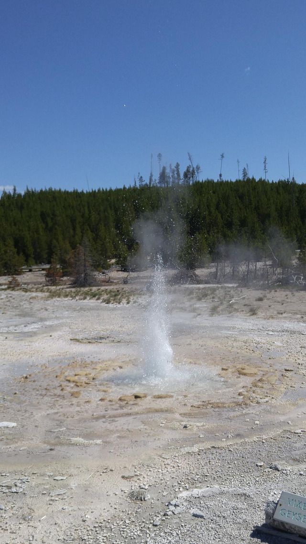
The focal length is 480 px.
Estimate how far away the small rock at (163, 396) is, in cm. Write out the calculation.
Opposite edges: (152, 396), (173, 396)
Real span: about 29.1 cm
Apparent span = 173 - 152 = 21 px
Distance = focal length * real span / apparent span = 480 * 29.1 / 21 = 665.1 cm
